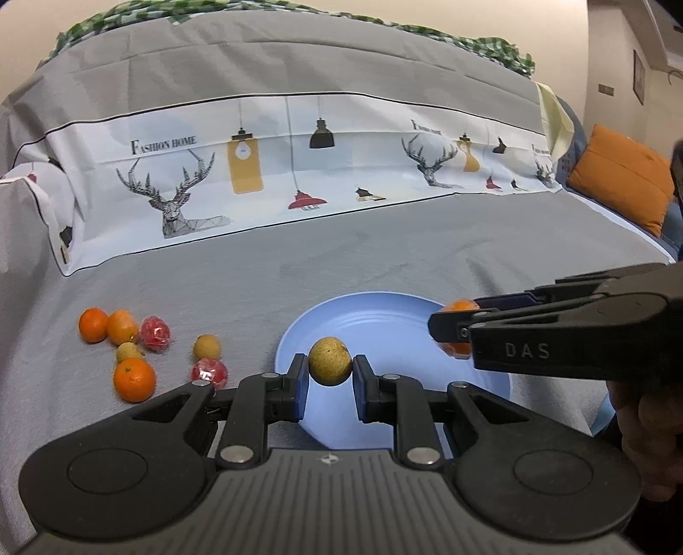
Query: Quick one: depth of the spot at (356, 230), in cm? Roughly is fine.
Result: 52 cm
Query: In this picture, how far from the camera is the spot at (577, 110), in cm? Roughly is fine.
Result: 108 cm
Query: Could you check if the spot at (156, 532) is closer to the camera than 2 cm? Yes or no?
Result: no
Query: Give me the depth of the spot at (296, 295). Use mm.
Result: 365 mm
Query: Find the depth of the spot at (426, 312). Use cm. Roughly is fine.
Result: 32 cm
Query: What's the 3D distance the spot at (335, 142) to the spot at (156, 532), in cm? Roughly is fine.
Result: 70 cm
